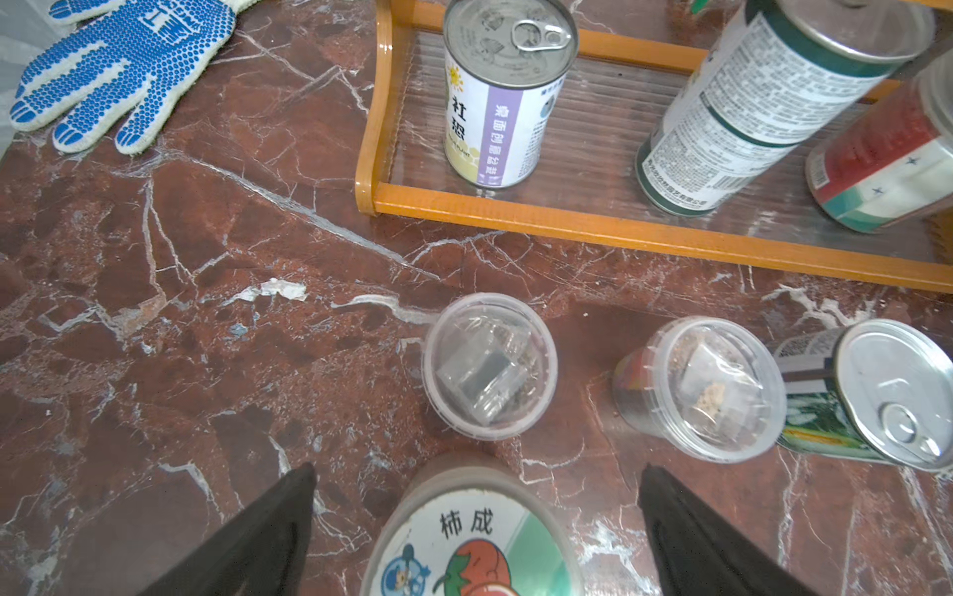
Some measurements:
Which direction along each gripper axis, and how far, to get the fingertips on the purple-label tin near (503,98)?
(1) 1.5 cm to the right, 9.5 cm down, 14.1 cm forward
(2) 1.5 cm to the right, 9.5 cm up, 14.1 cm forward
2
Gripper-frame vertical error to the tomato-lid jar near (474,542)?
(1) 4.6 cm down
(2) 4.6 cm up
1
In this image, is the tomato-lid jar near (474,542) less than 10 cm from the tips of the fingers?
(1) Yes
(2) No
1
